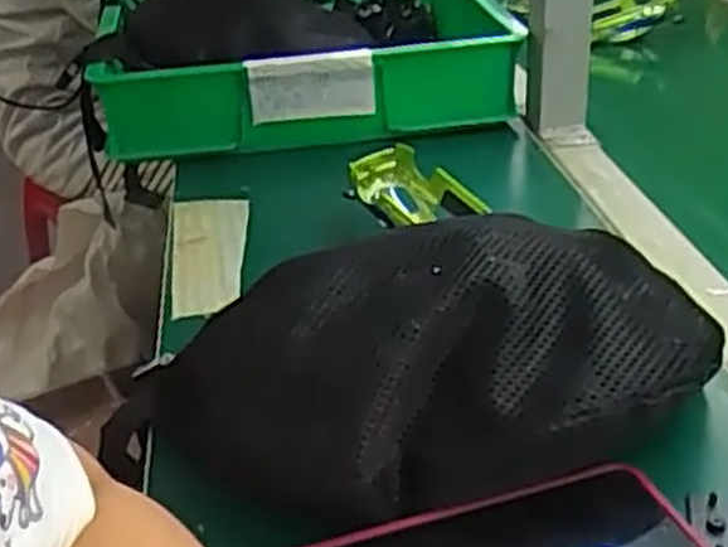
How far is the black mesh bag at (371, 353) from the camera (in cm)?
43.9
